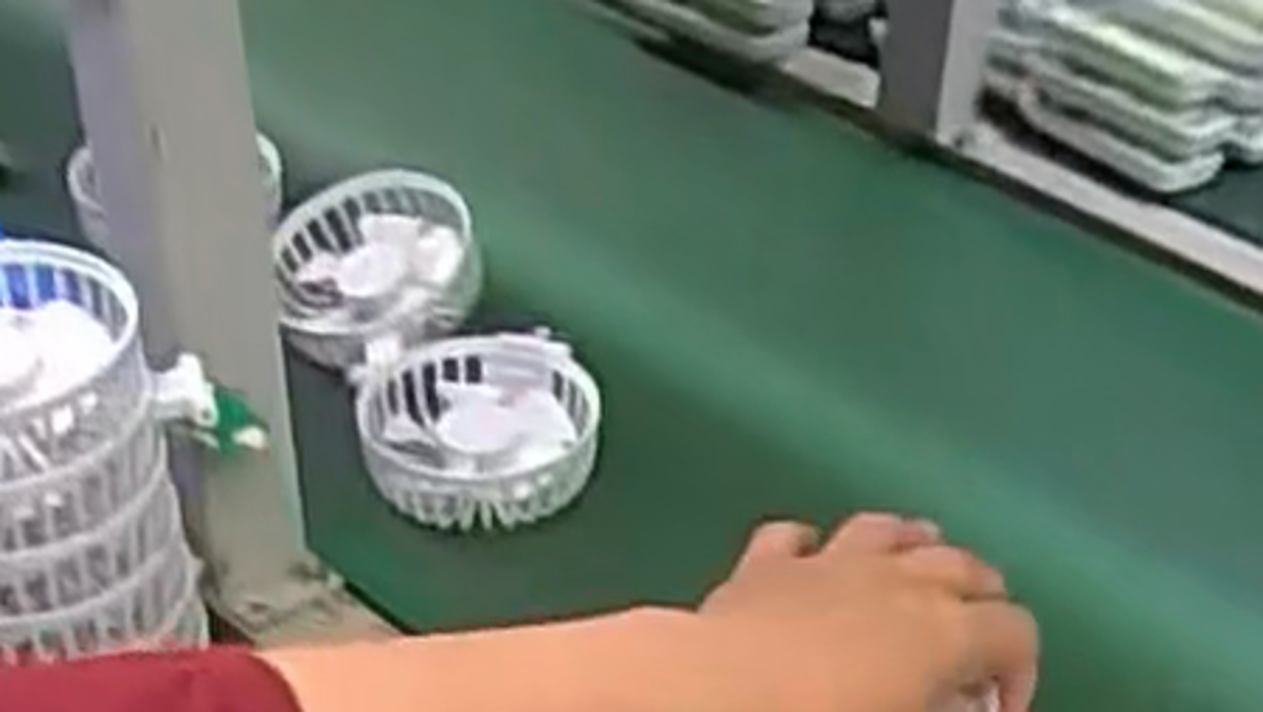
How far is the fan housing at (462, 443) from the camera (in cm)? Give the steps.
Endpoints: (355, 428), (601, 428)
Actual size ≈ 9.5 cm
Apparent size = 601 - 355 = 246 px
Focal length ≈ 2070 px
Depth = focal length × actual size / apparent size = 2070 × 9.5 / 246 = 79.9 cm
